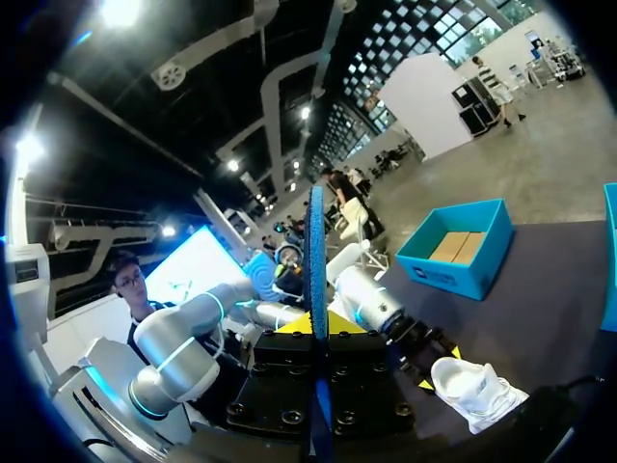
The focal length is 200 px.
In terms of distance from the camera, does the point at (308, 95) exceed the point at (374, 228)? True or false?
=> True.
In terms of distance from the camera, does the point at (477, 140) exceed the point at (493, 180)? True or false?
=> True.
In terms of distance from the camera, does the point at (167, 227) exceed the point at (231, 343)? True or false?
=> True.
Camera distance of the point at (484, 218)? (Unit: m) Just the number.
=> 0.56
